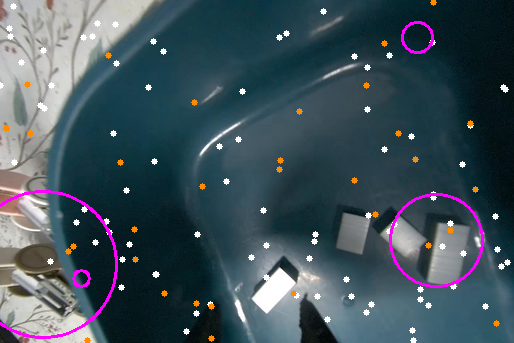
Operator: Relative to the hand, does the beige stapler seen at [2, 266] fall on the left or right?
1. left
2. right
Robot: 1. left
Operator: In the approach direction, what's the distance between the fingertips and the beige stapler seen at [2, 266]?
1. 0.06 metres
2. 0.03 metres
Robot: 1. 0.06 metres
